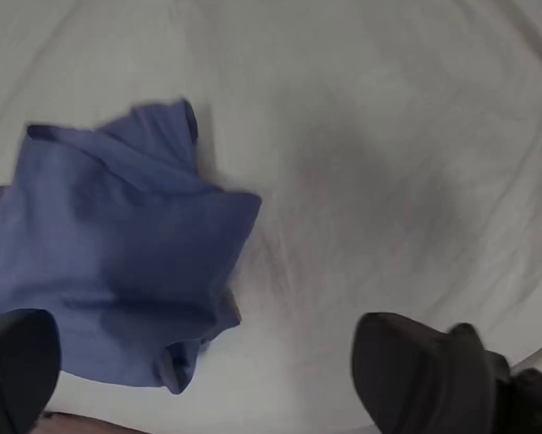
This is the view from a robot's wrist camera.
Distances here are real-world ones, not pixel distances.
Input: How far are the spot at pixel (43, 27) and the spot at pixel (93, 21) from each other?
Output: about 11.9 cm
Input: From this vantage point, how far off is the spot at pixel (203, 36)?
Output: about 21.9 cm
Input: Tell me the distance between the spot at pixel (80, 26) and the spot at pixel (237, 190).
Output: about 29.6 cm
